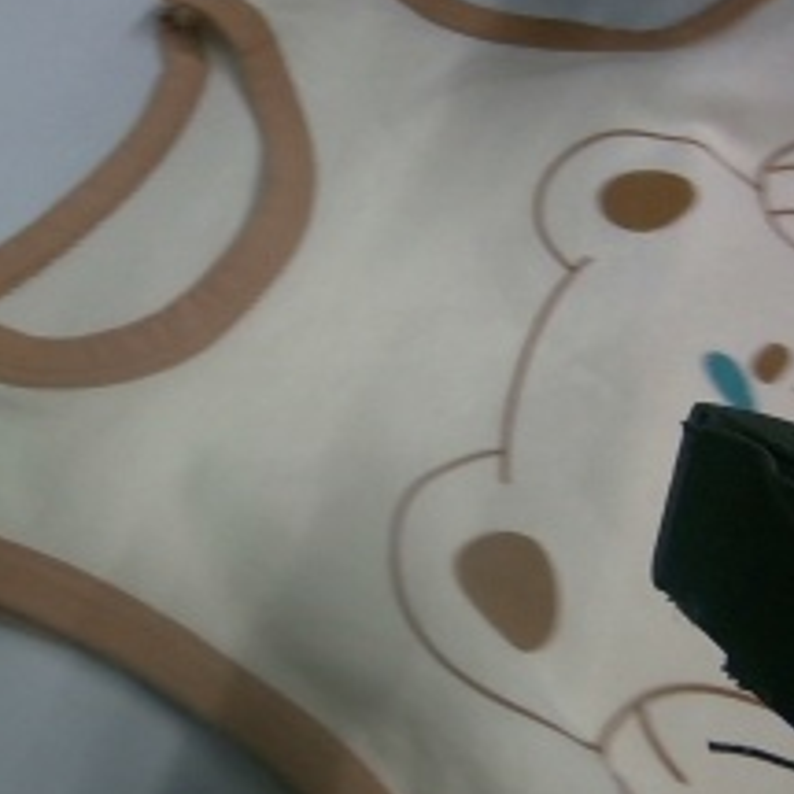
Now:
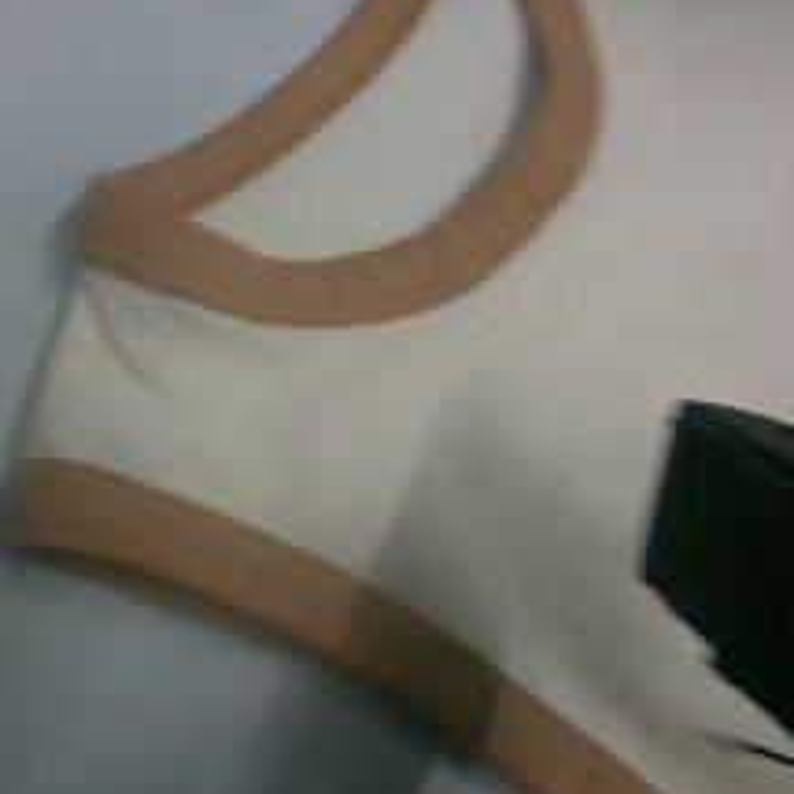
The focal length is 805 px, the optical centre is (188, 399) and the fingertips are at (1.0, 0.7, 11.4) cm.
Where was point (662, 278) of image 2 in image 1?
[357, 333]
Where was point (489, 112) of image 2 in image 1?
[229, 213]
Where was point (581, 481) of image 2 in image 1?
[282, 494]
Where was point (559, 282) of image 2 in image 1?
[271, 341]
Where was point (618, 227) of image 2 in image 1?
[322, 296]
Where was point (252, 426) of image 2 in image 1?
[18, 466]
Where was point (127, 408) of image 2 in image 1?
out of view
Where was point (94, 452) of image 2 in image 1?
out of view
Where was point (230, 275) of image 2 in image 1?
[4, 353]
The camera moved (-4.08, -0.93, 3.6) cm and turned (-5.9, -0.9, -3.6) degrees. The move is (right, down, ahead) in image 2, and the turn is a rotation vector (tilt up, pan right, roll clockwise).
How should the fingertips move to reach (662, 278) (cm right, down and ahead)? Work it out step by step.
Match in image 1: (357, 333)
Lens distortion: small
With the camera's turn undone = (357, 333) rotated by (5.9, 0.9, 3.6) degrees = (379, 260)
Disparity in x = 379 - 662 = -283 px
Pixels from centre = 379 - 188 = 191 px
Depth = (focal length · move right - pixels from centre · move ahead) / disparity = (805 · (-4.08) - 191 · 3.6) / (-283) = (-3284.4 - 687.6) / (-283) = -3972 / (-283) = 14.0 cm
Right of the camera = (x - centre x) · depth / focal length = (662 - 188) · 14.0 / 805 = 8.2 cm
Down from the camera = (y - centre y) · depth / focal length = (278 - 399) · 14.0 / 805 = -2.1 cm
Offset = (right, down, depth) - fingertips = (8.2, -2.1, 14.0) - (1.0, 0.7, 11.4) = (7.2, -2.8, 2.6) cm
Is that point where the fingertips would close? no
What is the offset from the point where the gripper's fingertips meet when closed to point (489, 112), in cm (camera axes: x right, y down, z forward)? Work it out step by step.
Match in image 1: (229, 213)
Lens distortion: small
With the camera's turn undone = (229, 213) rotated by (5.9, 0.9, 3.6) degrees = (258, 127)
Disparity in x = 258 - 489 = -231 px
Pixels from centre = 258 - 188 = 70 px
Depth = (focal length · move right - pixels from centre · move ahead) / disparity = (805 · (-4.08) - 70 · 3.6) / (-231) = (-3284.4 - 252) / (-231) = -3536.4 / (-231) = 15.3 cm
Right of the camera = (x - centre x) · depth / focal length = (489 - 188) · 15.3 / 805 = 5.7 cm
Down from the camera = (y - centre y) · depth / focal length = (112 - 399) · 15.3 / 805 = -5.5 cm
Offset = (right, down, depth) - fingertips = (5.7, -5.5, 15.3) - (1.0, 0.7, 11.4) = (4.7, -6.2, 3.9) cm
Is that point where the fingertips would close? no
